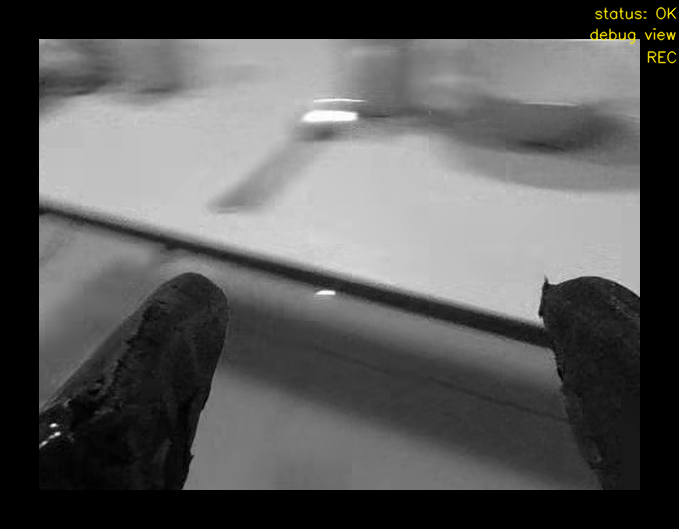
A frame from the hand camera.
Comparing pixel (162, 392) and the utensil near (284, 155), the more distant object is the utensil near (284, 155).
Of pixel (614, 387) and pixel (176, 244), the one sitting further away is pixel (176, 244).
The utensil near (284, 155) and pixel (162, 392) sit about 38.8 centimeters from each other.
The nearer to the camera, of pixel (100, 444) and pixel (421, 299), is pixel (100, 444).
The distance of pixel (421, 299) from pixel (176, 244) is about 17.9 centimeters.
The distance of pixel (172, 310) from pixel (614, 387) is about 7.1 centimeters.
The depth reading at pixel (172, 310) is 8.0 centimeters.
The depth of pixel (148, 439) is 6.7 centimeters.
